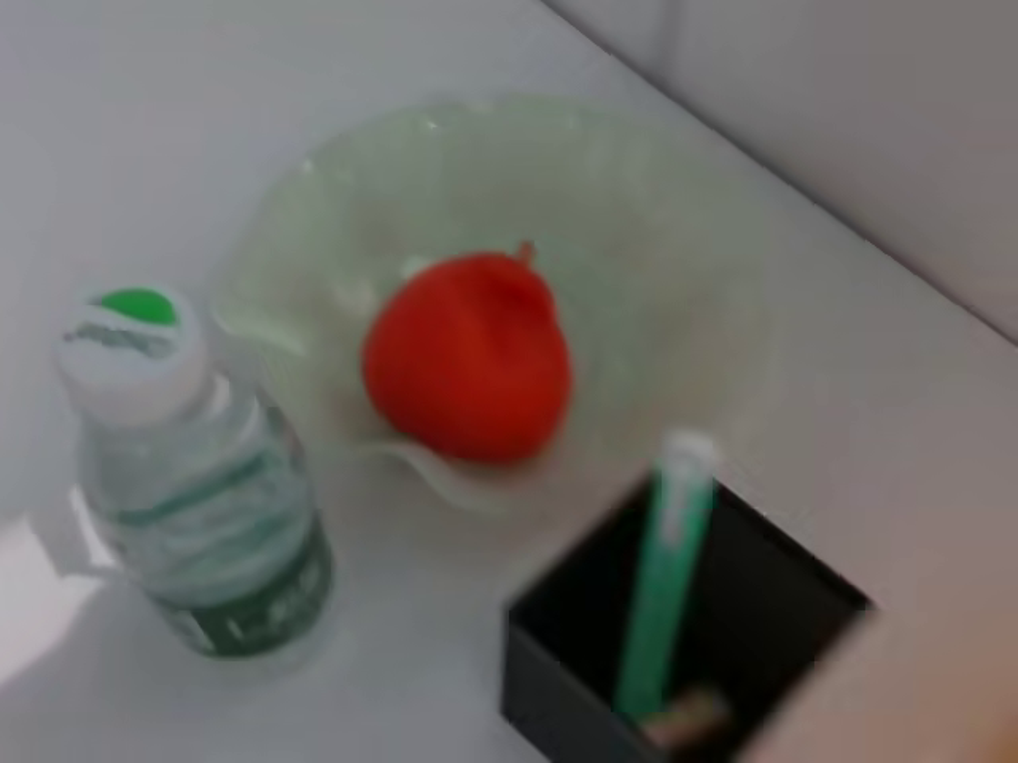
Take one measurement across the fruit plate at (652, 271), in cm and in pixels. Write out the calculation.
Real span ≈ 18.5 cm
Edge pixels: (436, 105), (551, 489)
Apparent span = √((551 − 436)² + (489 − 105)²) = 401 px
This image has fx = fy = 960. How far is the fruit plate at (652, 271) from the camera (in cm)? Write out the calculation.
Distance = focal length × real span / apparent span = 960 × 18.5 / 401 = 44.3 cm
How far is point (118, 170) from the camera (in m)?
0.49
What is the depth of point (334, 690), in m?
0.35
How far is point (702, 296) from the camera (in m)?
0.42
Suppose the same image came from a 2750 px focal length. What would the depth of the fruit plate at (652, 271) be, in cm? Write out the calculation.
Distance = focal length × real span / apparent span = 2750 × 18.5 / 401 = 126.9 cm
